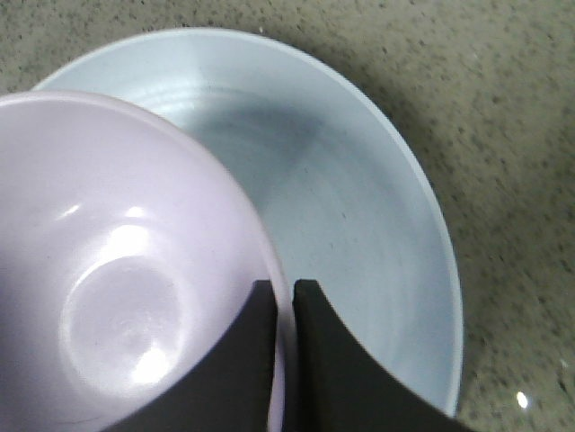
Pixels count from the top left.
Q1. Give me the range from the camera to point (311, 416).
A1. 7.4 centimetres

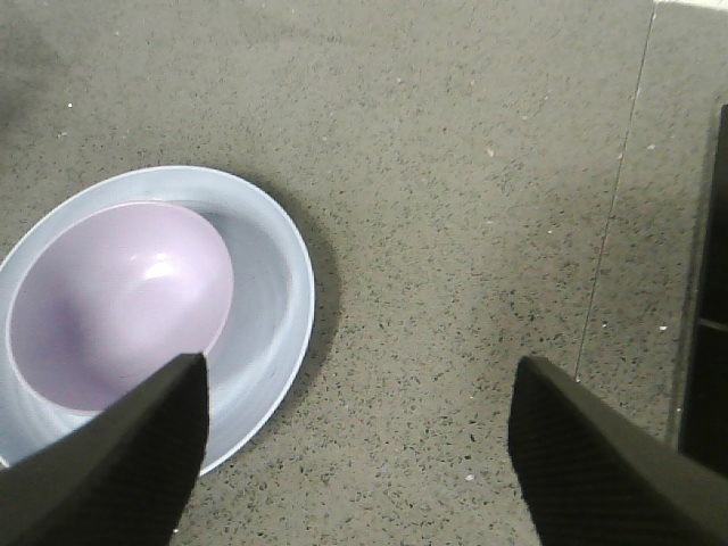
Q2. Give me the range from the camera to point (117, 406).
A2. 9.2 centimetres

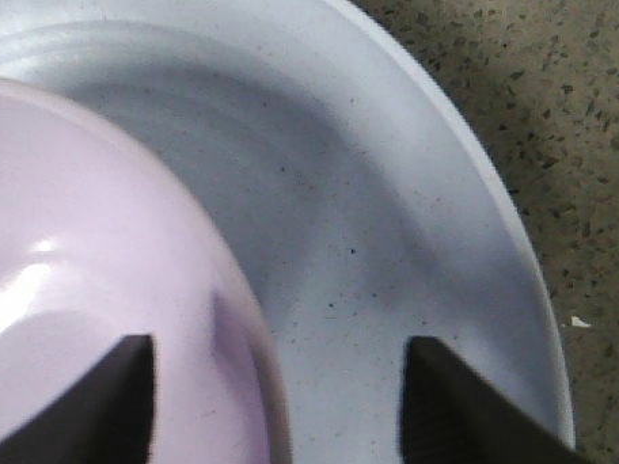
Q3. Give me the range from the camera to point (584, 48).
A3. 15.1 centimetres

